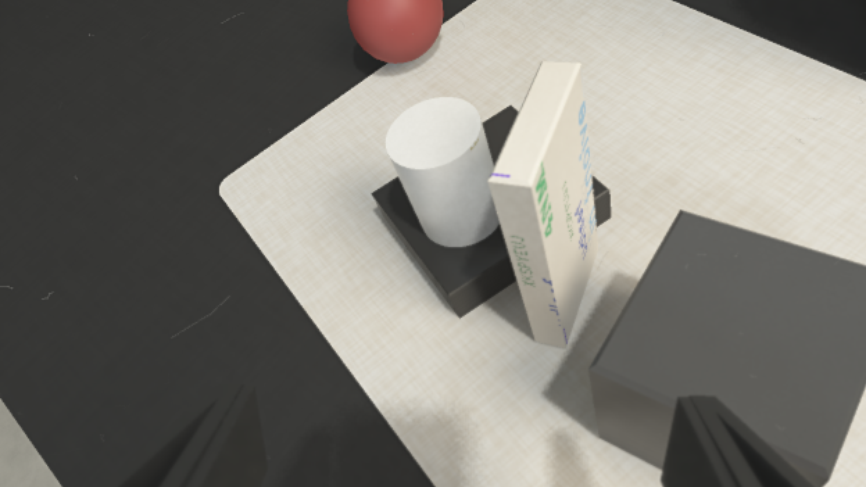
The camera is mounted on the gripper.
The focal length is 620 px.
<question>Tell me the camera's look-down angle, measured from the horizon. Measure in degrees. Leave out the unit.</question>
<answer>50</answer>
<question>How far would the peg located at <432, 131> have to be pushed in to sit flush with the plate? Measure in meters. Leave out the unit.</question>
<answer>0.038</answer>
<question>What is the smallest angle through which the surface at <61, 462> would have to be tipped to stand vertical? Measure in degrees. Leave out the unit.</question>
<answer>89</answer>
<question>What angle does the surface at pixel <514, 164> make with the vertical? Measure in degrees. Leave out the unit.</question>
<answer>90</answer>
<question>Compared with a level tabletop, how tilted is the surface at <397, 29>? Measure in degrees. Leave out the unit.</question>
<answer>78</answer>
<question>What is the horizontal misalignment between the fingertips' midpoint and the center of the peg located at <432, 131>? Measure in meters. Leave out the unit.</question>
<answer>0.105</answer>
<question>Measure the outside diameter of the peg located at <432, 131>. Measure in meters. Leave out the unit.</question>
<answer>0.029</answer>
